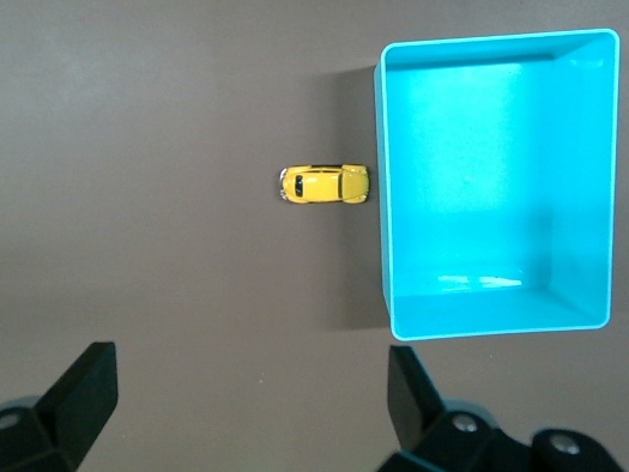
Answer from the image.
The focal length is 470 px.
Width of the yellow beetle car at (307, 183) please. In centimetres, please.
4.4
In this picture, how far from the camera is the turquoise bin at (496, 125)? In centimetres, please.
57.7
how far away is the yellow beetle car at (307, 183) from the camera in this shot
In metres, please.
0.556
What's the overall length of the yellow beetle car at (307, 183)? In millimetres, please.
107
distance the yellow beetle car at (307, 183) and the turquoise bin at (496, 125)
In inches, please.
9.8
